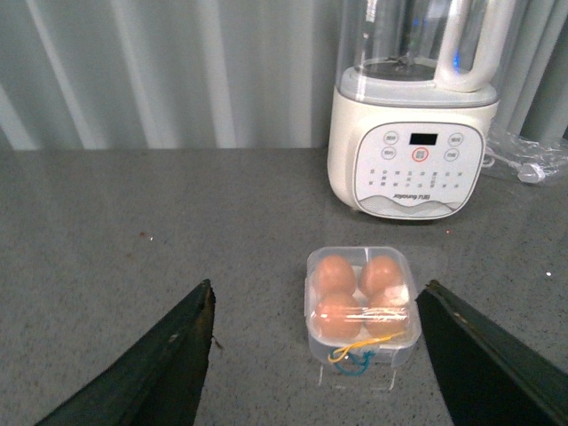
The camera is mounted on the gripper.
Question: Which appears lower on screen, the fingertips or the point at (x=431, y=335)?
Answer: the point at (x=431, y=335)

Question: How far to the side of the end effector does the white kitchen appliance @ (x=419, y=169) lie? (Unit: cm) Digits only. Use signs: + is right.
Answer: 15.8

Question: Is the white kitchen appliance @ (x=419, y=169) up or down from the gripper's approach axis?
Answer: down

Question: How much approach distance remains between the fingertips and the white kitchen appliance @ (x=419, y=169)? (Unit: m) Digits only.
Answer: 0.329

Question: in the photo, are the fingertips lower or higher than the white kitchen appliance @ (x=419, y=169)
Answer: lower

